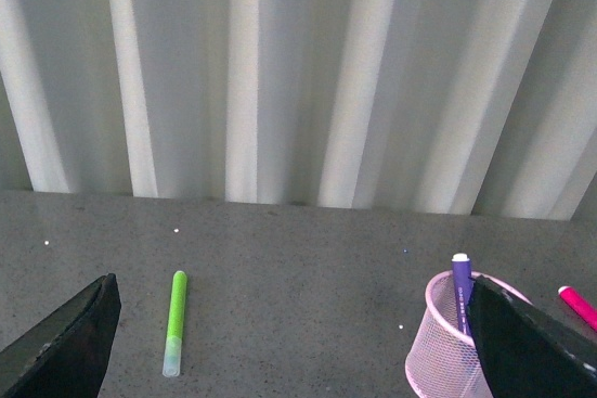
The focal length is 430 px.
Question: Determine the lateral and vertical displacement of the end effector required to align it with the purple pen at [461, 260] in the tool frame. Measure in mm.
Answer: The gripper should go 176 mm to the right and 163 mm down.

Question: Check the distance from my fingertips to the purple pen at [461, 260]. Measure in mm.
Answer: I estimate 327 mm.

